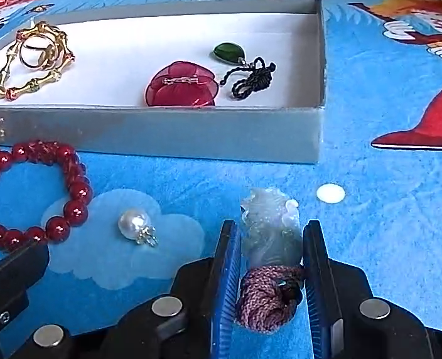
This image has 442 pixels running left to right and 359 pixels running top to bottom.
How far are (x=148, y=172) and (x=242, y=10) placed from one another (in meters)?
0.184

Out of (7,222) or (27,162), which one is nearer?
(7,222)

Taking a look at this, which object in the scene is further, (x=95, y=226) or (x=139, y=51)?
(x=139, y=51)

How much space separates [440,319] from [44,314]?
0.496 ft

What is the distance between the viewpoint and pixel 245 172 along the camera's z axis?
19.0cm

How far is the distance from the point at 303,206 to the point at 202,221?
0.149 ft

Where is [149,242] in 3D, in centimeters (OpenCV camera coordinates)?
(-3.1, 2.7, 16.3)

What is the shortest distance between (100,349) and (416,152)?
0.581 ft

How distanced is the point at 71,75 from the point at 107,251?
7.28 inches

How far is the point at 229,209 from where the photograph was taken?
6.84 inches

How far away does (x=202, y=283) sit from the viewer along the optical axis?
0.091 m

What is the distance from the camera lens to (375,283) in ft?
0.443

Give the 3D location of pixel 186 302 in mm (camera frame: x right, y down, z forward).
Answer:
(-8, 28, 84)

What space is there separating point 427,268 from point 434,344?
3.08 inches

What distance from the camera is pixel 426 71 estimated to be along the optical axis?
0.251m

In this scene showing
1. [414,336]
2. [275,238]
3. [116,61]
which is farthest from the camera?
[116,61]

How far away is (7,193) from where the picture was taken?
19.7 centimetres

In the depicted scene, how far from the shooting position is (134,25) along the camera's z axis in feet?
1.076

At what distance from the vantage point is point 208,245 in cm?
16.0

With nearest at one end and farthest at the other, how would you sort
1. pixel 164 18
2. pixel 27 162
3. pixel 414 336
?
pixel 414 336 → pixel 27 162 → pixel 164 18

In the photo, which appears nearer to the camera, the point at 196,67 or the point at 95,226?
the point at 95,226

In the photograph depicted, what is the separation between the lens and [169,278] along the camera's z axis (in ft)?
0.490

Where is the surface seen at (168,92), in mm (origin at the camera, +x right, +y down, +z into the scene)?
(-30, -48, 212)
